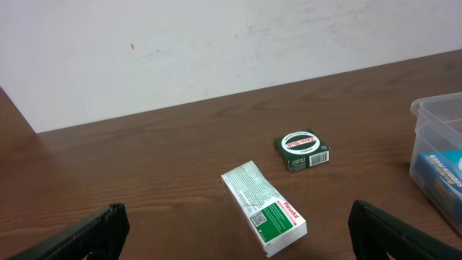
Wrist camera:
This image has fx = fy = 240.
how much distance between gripper fingers and the green Zam-Buk box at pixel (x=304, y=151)
Roughly is fine.
Close to 26 cm.
By how much, and which way, is the container at pixel (x=435, y=170) off to the side of the gripper? Roughly is fine.
Probably 22 cm right.
Tell me the distance from the camera to the container at pixel (x=435, y=170). Roughly is fine.
I'd say 25 cm.
